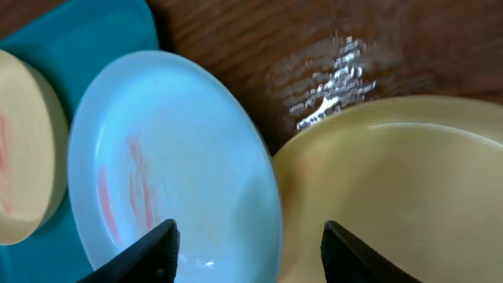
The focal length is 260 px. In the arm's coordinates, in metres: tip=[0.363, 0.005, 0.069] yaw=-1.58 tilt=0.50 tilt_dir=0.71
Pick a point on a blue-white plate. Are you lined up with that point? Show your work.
Blue-white plate: at (170, 161)
Spot straight below the gripper: (287, 189)
Offset right in the picture ≈ -0.083 m
Offset up in the picture ≈ 0.014 m
Picture right, in the arm's axes = (cos(yaw), sin(yaw)) = (cos(-1.58), sin(-1.58)) = (-0.009, -1.000)
Picture up, in the arm's axes = (-sin(yaw), cos(yaw)) = (1.000, -0.009)
Move = offset right × picture right + offset up × picture up = -0.083 × (-0.009, -1.000) + 0.014 × (1.000, -0.009) = (0.015, 0.083) m
Target = tip + move = (0.363, 0.005) + (0.015, 0.083) = (0.378, 0.088) m
Length of the move = √(0.015² + 0.083²) = 0.084 m
Lined up (within 0.02 m)? 0.084 ≥ 0.02, so no
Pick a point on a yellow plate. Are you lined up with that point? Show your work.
Yellow plate: at (34, 126)
Spot straight below the gripper: (287, 189)
Offset right in the picture ≈ -0.244 m
Offset up in the picture ≈ 0.038 m
Picture right, in the arm's axes = (cos(yaw), sin(yaw)) = (cos(-1.58), sin(-1.58)) = (-0.009, -1.000)
Picture up, in the arm's axes = (-sin(yaw), cos(yaw)) = (1.000, -0.009)
Move = offset right × picture right + offset up × picture up = -0.244 × (-0.009, -1.000) + 0.038 × (1.000, -0.009) = (0.040, 0.244) m
Target = tip + move = (0.363, 0.005) + (0.040, 0.244) = (0.403, 0.249) m
Length of the move = √(0.040² + 0.244²) = 0.247 m
Lined up (within 0.02 m)? 0.247 ≥ 0.02, so no
